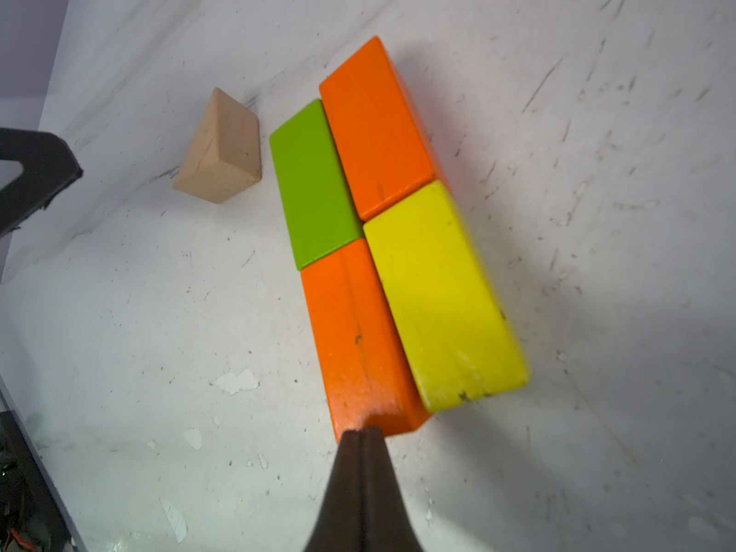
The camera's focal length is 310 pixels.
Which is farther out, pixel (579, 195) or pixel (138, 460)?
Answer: pixel (138, 460)
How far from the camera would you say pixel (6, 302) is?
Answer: ~0.389 m
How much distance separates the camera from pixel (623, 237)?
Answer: ~0.098 m
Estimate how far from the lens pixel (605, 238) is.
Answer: ~0.100 m
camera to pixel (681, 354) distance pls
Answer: ~0.090 m
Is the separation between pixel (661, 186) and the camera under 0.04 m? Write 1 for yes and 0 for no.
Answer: 0
